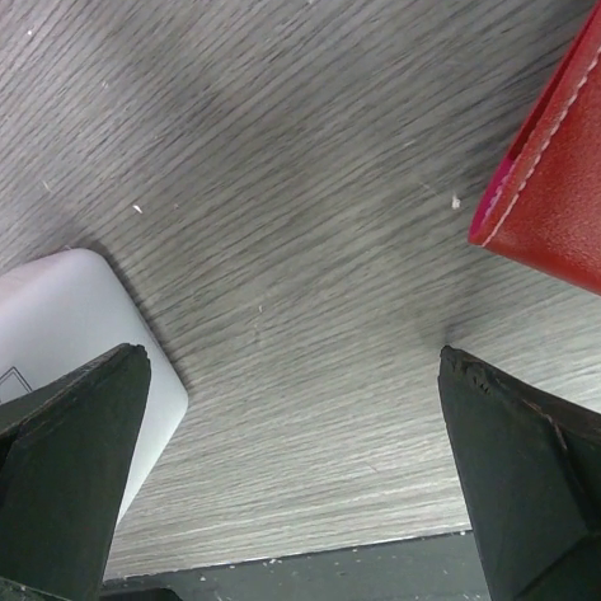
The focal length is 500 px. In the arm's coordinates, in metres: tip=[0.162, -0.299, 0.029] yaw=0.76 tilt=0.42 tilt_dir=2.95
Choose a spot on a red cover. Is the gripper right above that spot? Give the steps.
Red cover: at (597, 197)
Where the gripper would land: (305, 329)
Gap right in the image ~ 0.066 m
Gap up in the image ~ 0.058 m
Image right, in the arm's axes = (cos(yaw), sin(yaw)) = (cos(0.76), sin(0.76)) = (0.725, 0.689)
Image up, in the arm's axes = (-sin(yaw), cos(yaw)) = (-0.689, 0.725)
Move = gap right * image right + gap up * image up = 0.066 * (0.725, 0.689) + 0.058 * (-0.689, 0.725) = (0.008, 0.088) m
Target = tip + move = (0.162, -0.299) + (0.008, 0.088) = (0.170, -0.211) m
Distance to move = sqrt(0.008**2 + 0.088**2) = 0.088 m
Lined up (within 0.02 m)? 0.088 >= 0.02, so no
